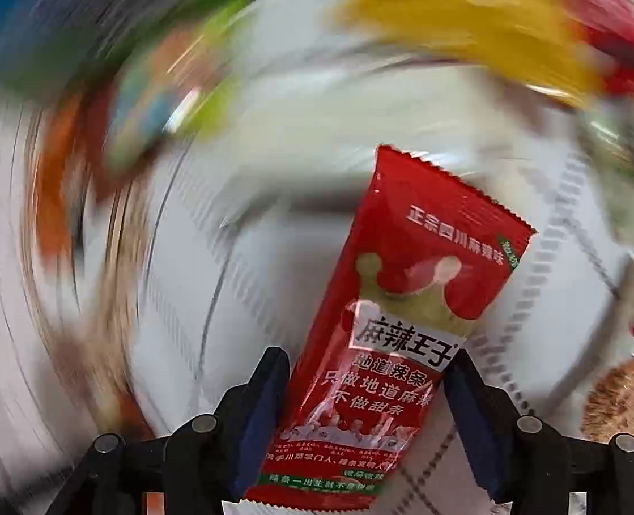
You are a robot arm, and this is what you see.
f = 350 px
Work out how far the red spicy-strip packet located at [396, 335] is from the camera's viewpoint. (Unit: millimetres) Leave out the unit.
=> 86
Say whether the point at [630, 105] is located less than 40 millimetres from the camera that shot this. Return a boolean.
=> false
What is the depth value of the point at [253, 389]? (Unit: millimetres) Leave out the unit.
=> 90
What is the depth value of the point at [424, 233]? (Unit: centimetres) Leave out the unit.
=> 8.0
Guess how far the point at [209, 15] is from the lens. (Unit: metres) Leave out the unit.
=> 0.137
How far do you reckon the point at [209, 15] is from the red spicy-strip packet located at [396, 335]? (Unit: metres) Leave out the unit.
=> 0.166
